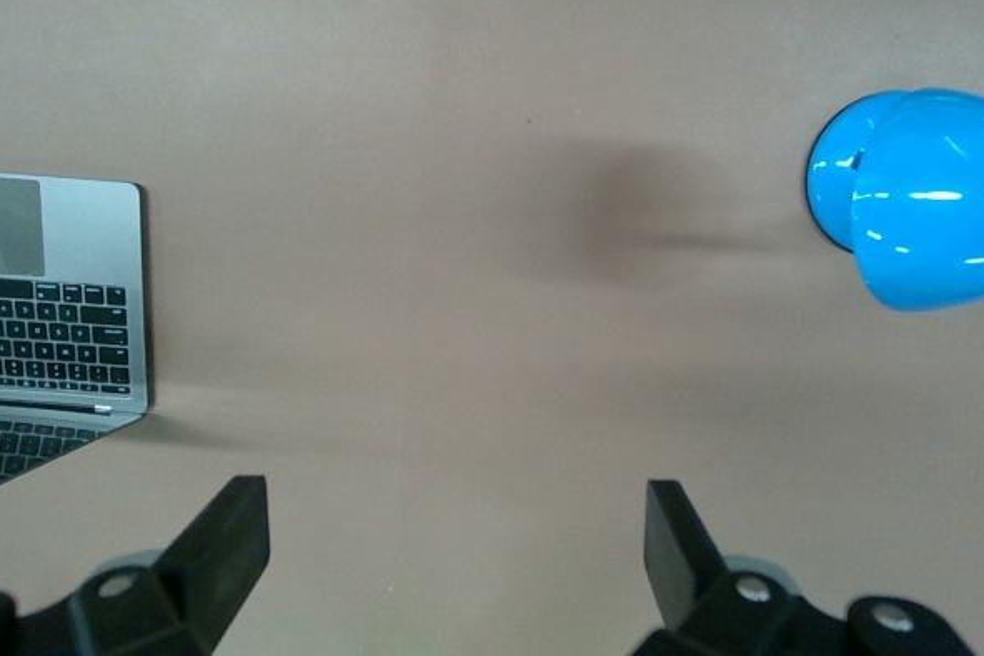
[request] Looking at this frame, how far are the fingertips from the lamp located at (x=924, y=197)? Answer in a sentence.
[reply] The distance from the fingertips to the lamp located at (x=924, y=197) is 27.0 cm.
